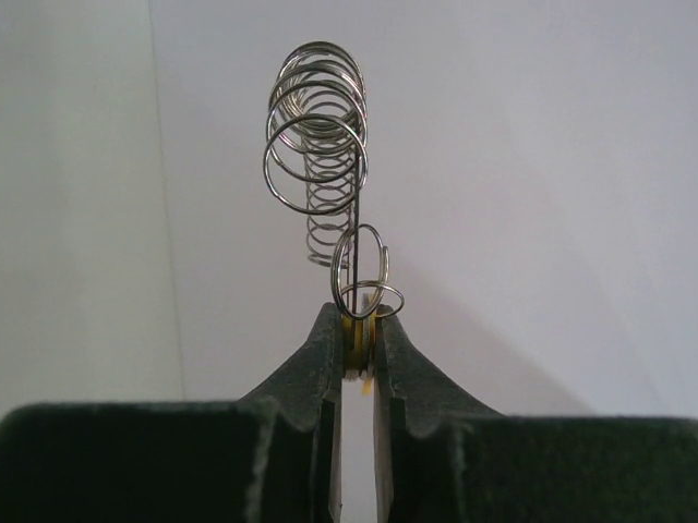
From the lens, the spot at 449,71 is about 67.2cm away.
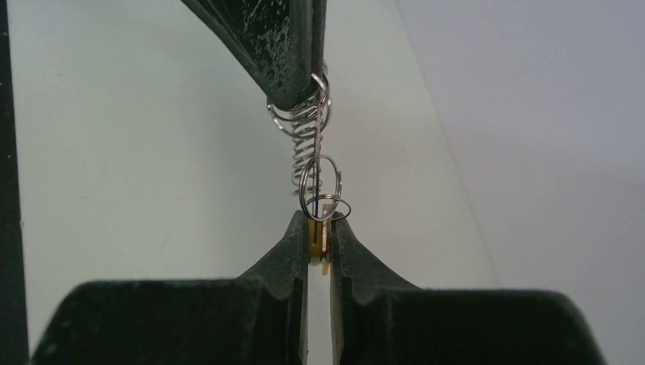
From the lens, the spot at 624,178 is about 50.2cm away.
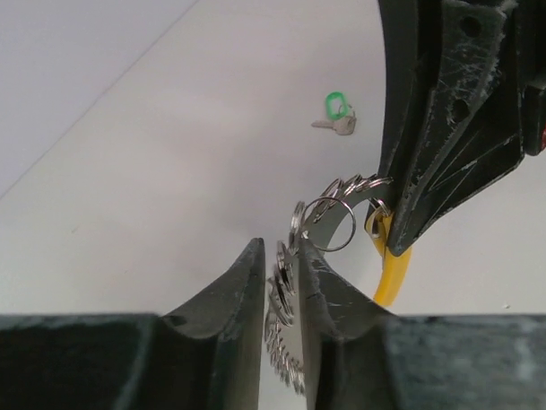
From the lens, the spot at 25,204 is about 54.5cm away.
